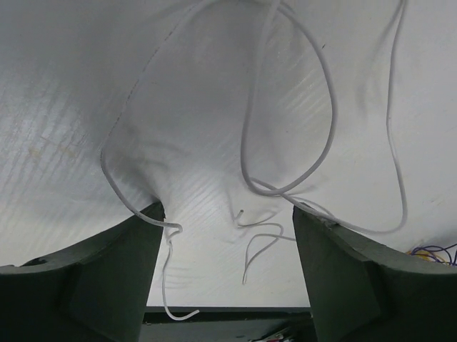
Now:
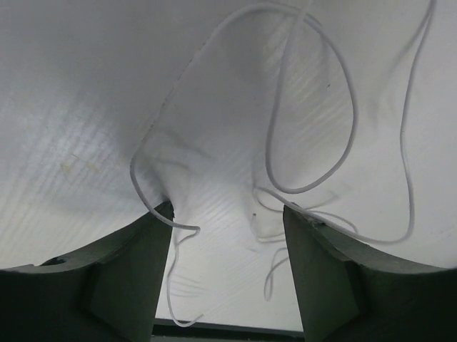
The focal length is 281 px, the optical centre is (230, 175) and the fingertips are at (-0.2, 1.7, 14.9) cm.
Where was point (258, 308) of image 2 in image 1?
[254, 288]
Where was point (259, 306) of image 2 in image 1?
[255, 286]
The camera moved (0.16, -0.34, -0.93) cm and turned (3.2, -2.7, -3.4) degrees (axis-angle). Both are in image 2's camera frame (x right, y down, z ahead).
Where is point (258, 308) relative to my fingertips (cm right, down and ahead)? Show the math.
Same point in image 1: (254, 288)
Lens distortion: small
Corrected for the turn = (254, 288) rotated by (-3.2, 2.7, 3.4) degrees = (261, 309)
Shift in x = 261 - 258 = 3 px, too small to triangulate
Depth by eye ~ 28.9 cm
Right of the camera ~ 3.0 cm
Down from the camera ~ 13.8 cm
From the fingertips = (right, down, depth) - fingertips = (3.0, 13.8, 28.9) - (-0.2, 1.7, 14.9) = (3.2, 12.1, 14.0) cm
Would closing now pinch that exact spot? no
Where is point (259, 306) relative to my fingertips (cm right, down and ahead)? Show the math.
Same point in image 1: (255, 286)
Lens distortion: small
Corrected for the turn = (255, 286) rotated by (-3.2, 2.7, 3.4) degrees = (262, 307)
Shift in x = 262 - 259 = 3 px, too small to triangulate
Depth by eye ~ 28.6 cm
Right of the camera = (x - centre x) * depth / focal length = (259 - 230) * 28.6 / 281 = 3.0 cm
Down from the camera = (y - centre y) * depth / focal length = (306 - 175) * 28.6 / 281 = 13.3 cm
From the fingertips = (right, down, depth) - fingertips = (3.0, 13.3, 28.6) - (-0.2, 1.7, 14.9) = (3.2, 11.6, 13.7) cm
Would closing now pinch that exact spot? no
